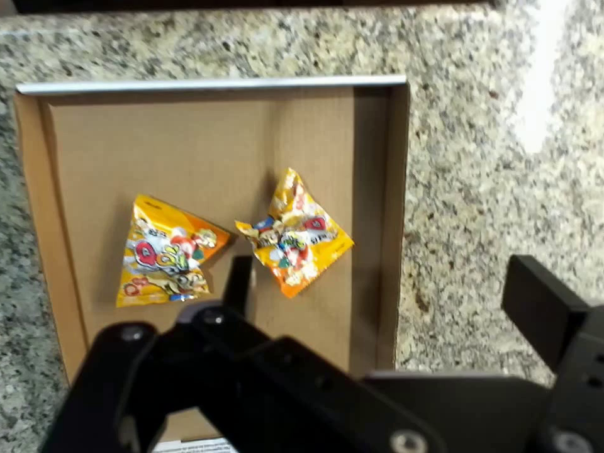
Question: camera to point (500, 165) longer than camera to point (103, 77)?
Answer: yes

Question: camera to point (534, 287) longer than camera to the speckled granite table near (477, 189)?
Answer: no

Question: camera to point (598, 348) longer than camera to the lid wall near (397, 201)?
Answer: no

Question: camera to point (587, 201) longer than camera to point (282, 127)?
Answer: yes

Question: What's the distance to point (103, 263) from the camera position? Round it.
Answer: 45 centimeters

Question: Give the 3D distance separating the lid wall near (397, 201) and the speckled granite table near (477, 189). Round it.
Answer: 10 centimeters

